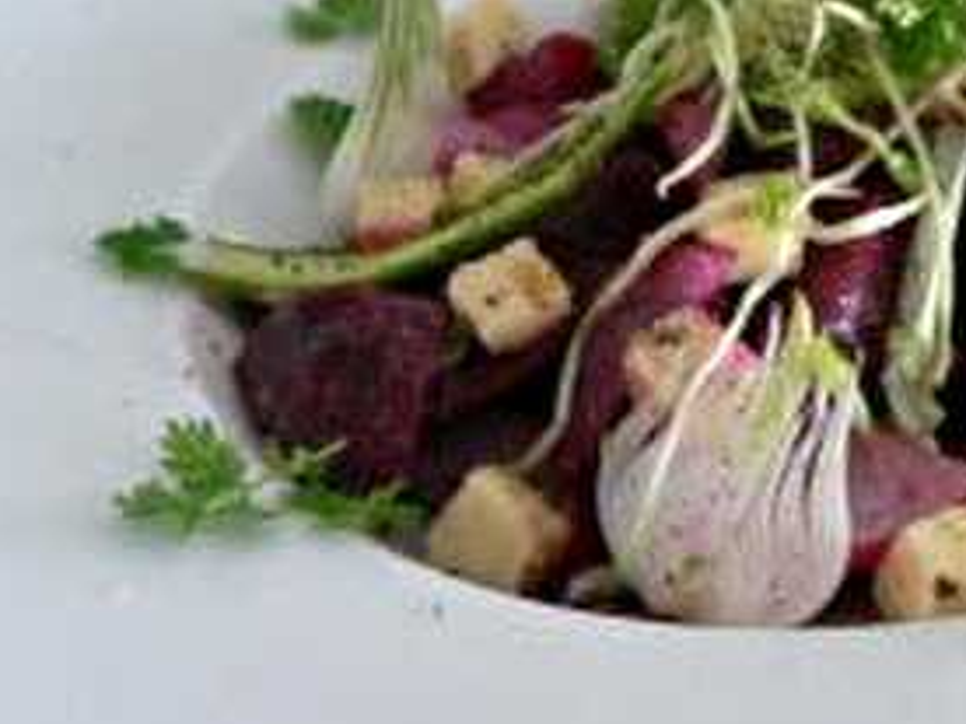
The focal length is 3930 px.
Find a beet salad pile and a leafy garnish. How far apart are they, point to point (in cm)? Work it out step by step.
Beet salad pile: pixel (792, 260), depth ≈ 42.2 cm
Leafy garnish: pixel (246, 491), depth ≈ 39.9 cm
Gap across the image ≈ 6.0 cm
Depth gap = 42.2 - 39.9 = 2.3 cm
Total distance = √(gap across the image² + depth gap²) = √(6.0² + 2.3²) = 6.4 cm
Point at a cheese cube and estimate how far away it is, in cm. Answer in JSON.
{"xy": [950, 564], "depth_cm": 39.9}
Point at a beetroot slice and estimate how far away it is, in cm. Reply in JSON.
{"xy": [348, 375], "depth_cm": 43.0}
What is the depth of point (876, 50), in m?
0.430
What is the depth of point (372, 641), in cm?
38.0
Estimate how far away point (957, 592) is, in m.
0.397
